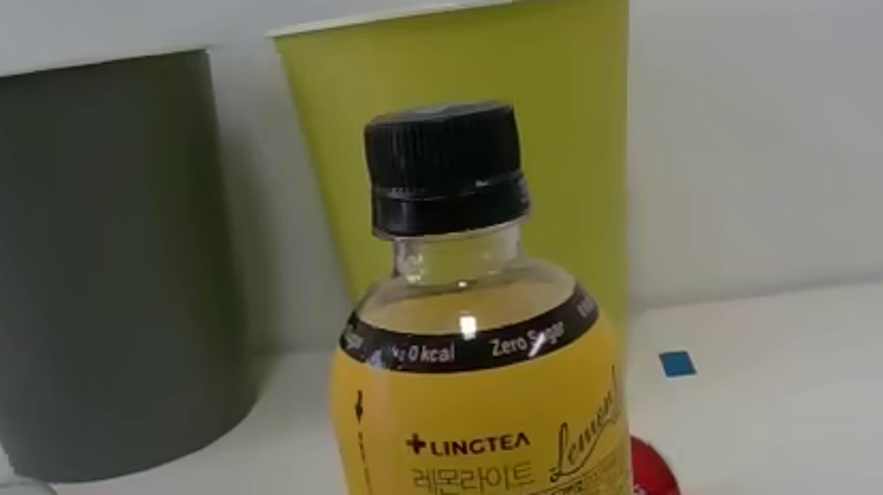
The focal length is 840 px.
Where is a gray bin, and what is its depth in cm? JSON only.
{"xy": [103, 295], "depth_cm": 45.2}
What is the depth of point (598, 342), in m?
0.164
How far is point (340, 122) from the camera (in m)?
0.426
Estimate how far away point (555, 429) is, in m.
0.156
